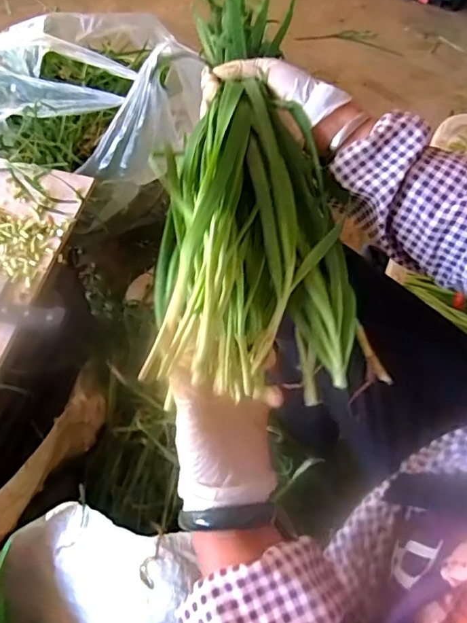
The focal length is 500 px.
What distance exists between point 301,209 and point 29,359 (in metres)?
0.460

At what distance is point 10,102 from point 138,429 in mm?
648

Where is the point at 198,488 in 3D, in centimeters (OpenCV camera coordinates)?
(-2.7, 12.3, 38.8)

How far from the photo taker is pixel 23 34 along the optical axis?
891 mm

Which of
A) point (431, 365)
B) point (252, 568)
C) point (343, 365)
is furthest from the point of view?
point (431, 365)

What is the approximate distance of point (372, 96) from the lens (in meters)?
1.520

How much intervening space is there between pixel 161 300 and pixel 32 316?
0.221 metres

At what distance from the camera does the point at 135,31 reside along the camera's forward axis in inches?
38.40

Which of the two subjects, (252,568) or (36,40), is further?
(36,40)

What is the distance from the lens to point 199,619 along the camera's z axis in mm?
351

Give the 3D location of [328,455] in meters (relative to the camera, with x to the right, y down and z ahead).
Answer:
(0.123, 0.181, 0.713)

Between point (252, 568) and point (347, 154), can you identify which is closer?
point (252, 568)

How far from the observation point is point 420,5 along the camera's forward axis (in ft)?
5.884

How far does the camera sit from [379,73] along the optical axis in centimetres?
156.9

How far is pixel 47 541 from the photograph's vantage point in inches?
24.02

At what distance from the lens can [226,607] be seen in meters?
0.349

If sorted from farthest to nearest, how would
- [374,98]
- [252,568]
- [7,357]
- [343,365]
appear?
[374,98], [7,357], [343,365], [252,568]

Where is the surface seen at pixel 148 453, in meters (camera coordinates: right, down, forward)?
(-0.125, 0.195, 0.758)

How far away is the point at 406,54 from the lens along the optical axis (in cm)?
162.9

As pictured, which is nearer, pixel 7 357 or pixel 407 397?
pixel 407 397

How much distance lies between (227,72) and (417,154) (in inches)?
7.99

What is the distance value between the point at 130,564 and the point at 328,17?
72.89 inches

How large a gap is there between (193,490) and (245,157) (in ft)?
0.848
